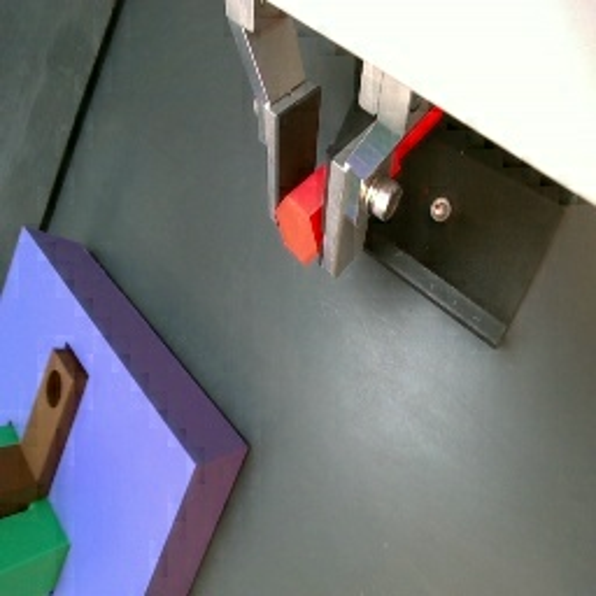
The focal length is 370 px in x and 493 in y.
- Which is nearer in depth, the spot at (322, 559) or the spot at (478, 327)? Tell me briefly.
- That would be the spot at (478, 327).
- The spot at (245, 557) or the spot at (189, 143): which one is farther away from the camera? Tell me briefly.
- The spot at (189, 143).
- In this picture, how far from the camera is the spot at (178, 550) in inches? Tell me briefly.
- The spot at (178, 550) sits about 8.4 inches away.
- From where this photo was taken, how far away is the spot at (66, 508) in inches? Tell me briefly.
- The spot at (66, 508) sits about 9.5 inches away.
